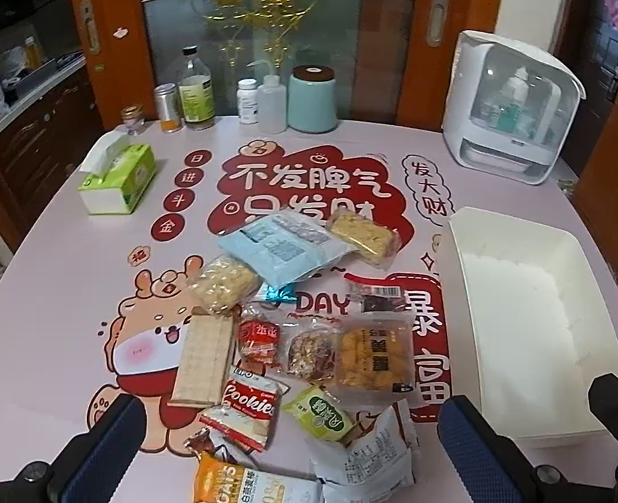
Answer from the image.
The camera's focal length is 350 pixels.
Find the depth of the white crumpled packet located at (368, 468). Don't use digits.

twenty-five centimetres

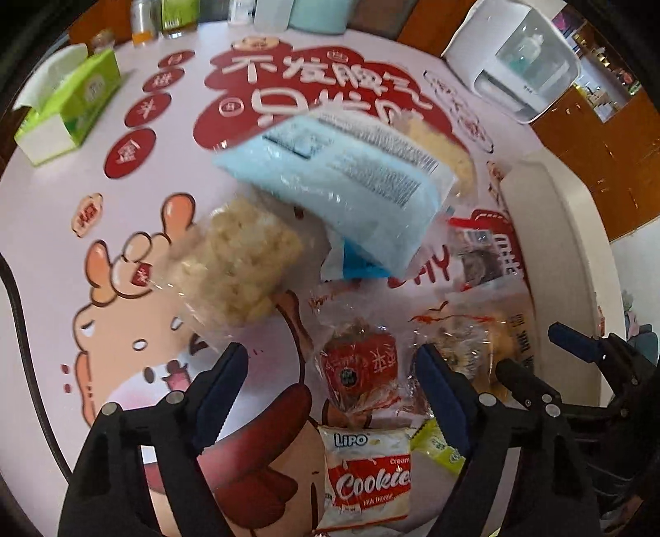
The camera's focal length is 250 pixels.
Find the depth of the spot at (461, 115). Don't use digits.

thirty centimetres

